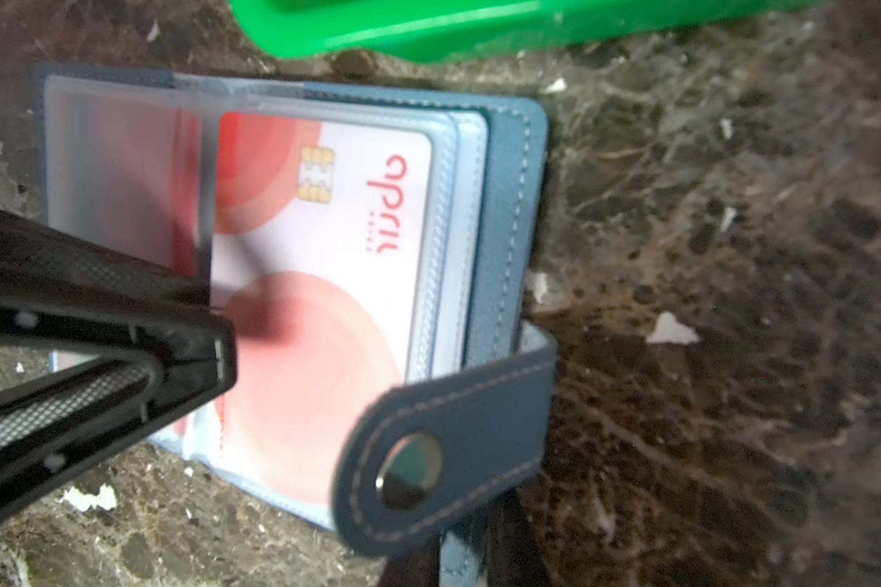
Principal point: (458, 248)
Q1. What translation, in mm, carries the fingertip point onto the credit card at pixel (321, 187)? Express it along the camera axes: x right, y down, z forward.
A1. (-32, -66, 1)

